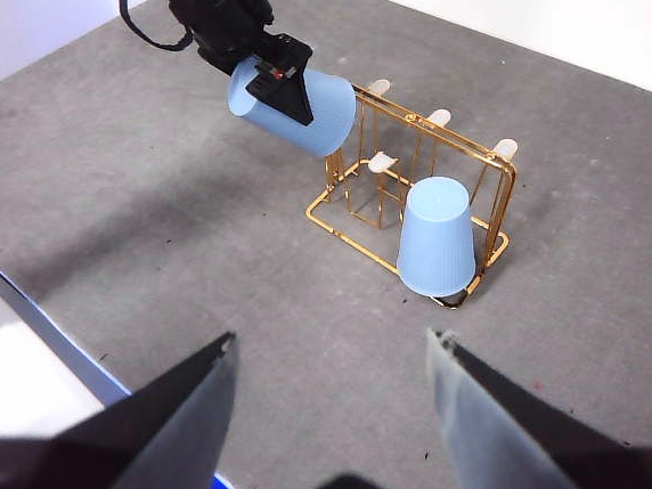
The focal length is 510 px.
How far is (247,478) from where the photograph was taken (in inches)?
18.48

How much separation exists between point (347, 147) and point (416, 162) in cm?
10.0

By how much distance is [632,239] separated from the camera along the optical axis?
0.59 m

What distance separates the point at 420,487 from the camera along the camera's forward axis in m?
0.46

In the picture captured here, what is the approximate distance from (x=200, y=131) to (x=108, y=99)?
173 millimetres

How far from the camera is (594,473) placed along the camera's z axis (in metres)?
0.07

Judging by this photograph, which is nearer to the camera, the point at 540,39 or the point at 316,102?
the point at 316,102

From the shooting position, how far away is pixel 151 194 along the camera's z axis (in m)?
0.69

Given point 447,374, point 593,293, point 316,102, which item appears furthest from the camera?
point 593,293

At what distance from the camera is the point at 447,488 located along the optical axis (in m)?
0.45

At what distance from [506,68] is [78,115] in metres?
0.66

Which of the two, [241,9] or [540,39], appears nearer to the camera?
[241,9]

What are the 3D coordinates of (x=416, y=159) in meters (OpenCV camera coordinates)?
(0.123, -0.116, 0.695)

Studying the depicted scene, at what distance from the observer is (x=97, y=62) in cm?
87.1

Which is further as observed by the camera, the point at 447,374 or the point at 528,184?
the point at 528,184

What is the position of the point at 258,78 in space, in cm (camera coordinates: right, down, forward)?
(-5.8, -14.3, 44.6)

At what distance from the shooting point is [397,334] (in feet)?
1.79

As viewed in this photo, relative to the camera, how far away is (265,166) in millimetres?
704

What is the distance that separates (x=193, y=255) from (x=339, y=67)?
0.40 m

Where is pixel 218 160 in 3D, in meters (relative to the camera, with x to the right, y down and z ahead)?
(-0.149, -0.117, 0.717)

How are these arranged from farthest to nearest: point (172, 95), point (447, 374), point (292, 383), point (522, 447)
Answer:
point (172, 95) → point (292, 383) → point (447, 374) → point (522, 447)

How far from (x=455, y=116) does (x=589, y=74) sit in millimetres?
232

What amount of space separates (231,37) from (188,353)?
317 millimetres
